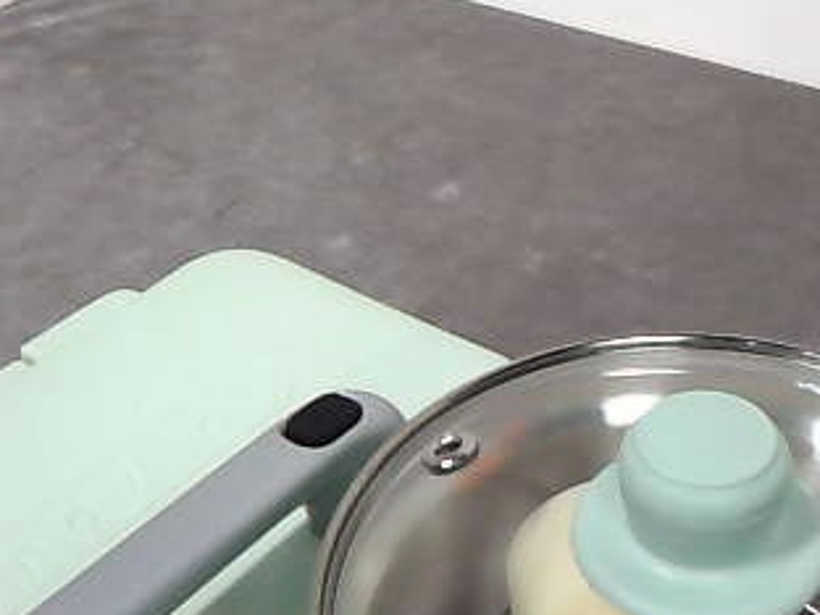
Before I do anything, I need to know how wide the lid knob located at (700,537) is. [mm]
43 mm
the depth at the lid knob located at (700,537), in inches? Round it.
8 in
